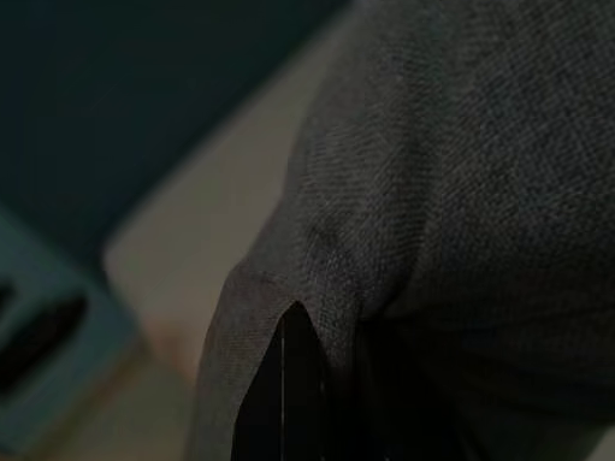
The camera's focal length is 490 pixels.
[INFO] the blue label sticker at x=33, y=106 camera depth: not in frame
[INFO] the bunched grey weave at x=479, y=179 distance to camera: 0.072 m
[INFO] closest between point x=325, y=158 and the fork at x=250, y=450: no fork in this image
